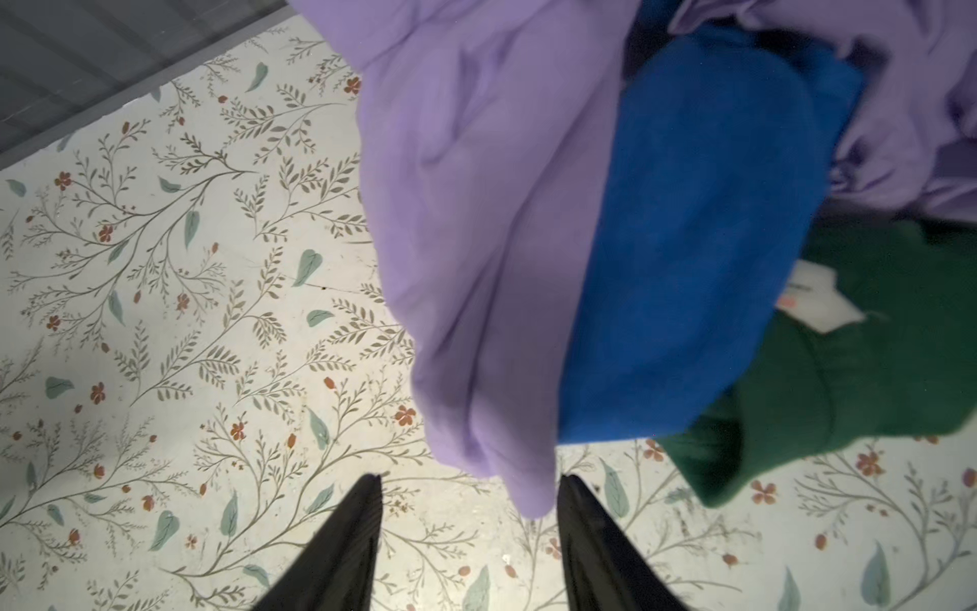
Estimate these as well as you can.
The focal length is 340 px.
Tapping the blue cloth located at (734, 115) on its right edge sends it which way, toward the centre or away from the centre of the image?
Toward the centre
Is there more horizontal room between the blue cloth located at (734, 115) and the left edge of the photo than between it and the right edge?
Yes
